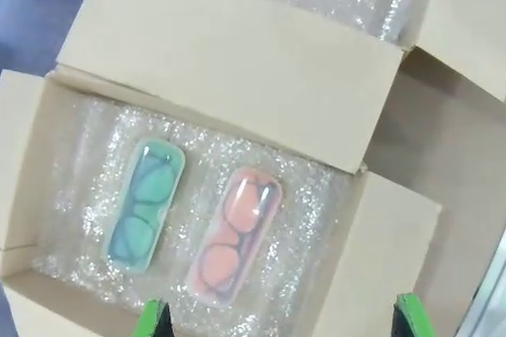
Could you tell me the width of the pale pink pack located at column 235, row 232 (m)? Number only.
0.061
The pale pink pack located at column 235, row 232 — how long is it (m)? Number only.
0.169
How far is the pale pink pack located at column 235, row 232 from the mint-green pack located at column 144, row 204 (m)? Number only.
0.116
